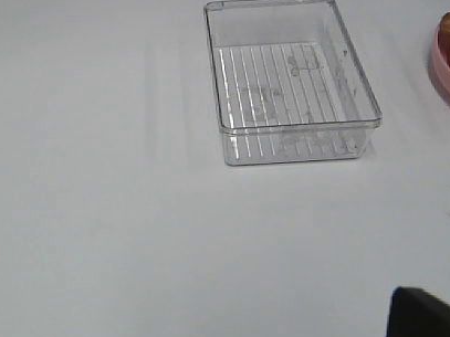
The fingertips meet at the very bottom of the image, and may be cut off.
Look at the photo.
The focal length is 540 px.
Q1. how much to nudge the hand left or right for the tray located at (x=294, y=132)
Give it in millimetres.
A1. Right: 94 mm

Q2. The tray — depth? Give it in millimetres.
A2. About 454 mm

